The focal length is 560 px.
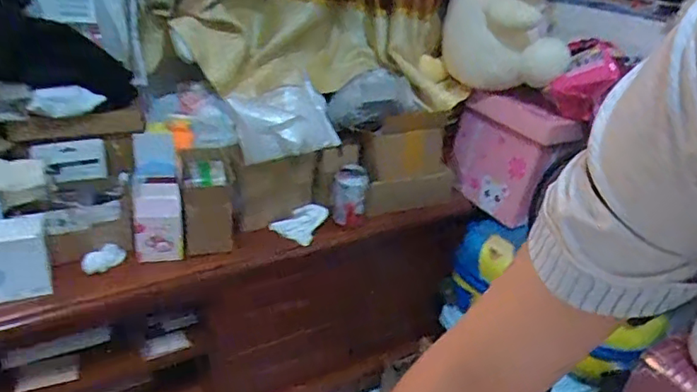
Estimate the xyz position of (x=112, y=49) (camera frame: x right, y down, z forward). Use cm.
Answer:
(-46.0, -28.6, 109.1)

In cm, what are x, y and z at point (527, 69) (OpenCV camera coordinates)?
(38.6, -27.2, 120.4)

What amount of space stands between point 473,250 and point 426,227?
0.380ft

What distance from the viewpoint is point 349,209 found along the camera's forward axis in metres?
1.110

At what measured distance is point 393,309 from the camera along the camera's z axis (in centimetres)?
133.0

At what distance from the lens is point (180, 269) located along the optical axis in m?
0.982

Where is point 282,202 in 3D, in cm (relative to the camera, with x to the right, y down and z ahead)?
(-12.7, 1.3, 107.0)

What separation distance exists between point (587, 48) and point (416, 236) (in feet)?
1.843

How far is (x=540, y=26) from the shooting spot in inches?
43.90

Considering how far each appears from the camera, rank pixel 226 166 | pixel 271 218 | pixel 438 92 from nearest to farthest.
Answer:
1. pixel 226 166
2. pixel 271 218
3. pixel 438 92

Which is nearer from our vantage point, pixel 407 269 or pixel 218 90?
pixel 218 90

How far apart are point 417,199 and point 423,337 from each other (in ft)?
1.370

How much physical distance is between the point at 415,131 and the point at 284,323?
485 millimetres

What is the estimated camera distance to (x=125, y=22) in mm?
1094

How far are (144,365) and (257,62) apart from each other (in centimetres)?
64.0

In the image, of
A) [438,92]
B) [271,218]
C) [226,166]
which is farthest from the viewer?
[438,92]

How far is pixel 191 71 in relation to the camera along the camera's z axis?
1101 millimetres

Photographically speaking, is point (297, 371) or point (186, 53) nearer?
point (186, 53)

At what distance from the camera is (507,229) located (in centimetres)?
122.6

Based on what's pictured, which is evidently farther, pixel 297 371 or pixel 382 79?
pixel 297 371

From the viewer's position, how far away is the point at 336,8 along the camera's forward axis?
1150 millimetres

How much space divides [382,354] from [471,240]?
37.6 centimetres

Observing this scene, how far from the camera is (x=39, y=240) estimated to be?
2.802 feet
